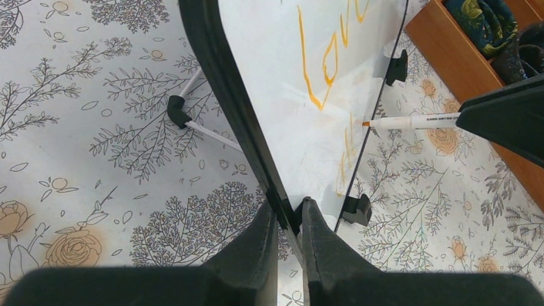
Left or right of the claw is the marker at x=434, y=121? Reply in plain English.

right

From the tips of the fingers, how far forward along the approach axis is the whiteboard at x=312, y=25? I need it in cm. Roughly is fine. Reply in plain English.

3 cm.

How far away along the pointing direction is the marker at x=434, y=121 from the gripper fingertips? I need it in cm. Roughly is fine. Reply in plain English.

8 cm or so.

